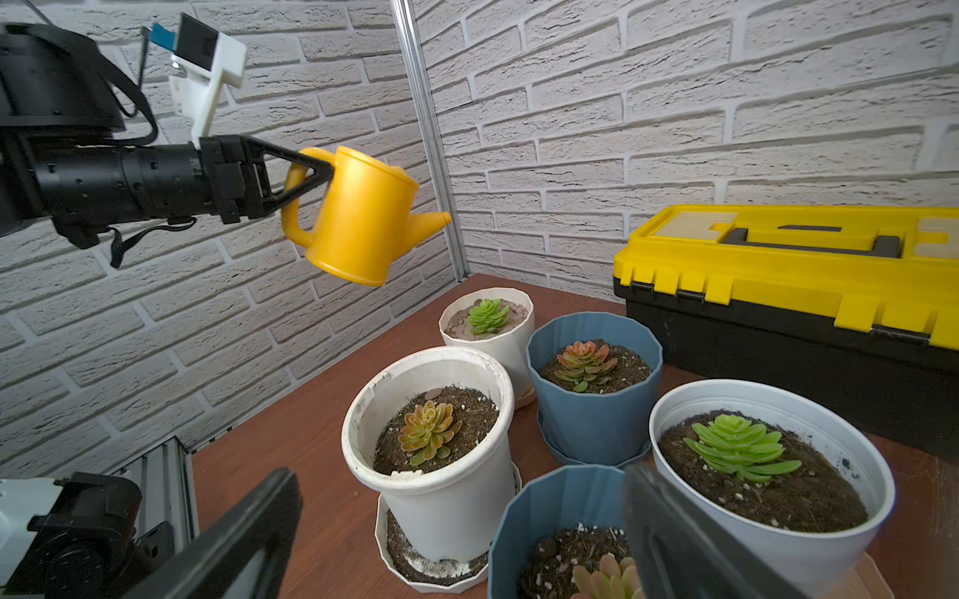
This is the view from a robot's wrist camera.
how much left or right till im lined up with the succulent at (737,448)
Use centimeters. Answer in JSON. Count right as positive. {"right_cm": 20.3}
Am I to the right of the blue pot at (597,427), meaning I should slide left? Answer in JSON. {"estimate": false}
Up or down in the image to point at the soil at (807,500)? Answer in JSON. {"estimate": "down"}
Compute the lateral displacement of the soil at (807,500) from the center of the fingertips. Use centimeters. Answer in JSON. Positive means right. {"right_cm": 23.4}
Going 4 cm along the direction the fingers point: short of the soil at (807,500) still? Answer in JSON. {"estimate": true}
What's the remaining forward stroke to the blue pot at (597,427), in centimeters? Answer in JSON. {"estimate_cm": 17.8}
